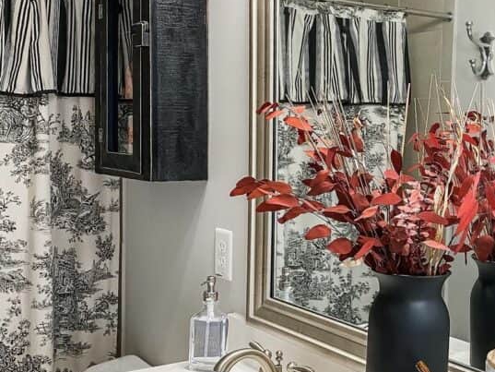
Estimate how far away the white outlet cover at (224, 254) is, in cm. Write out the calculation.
Edge pixels: (223, 228), (223, 279)
Actual size: about 12.1 cm
Apparent size = 279 - 228 = 51 px
Focal length: about 770 px
Distance from the camera = focal length * actual size / apparent size = 770 * 12.1 / 51 = 182.7 cm
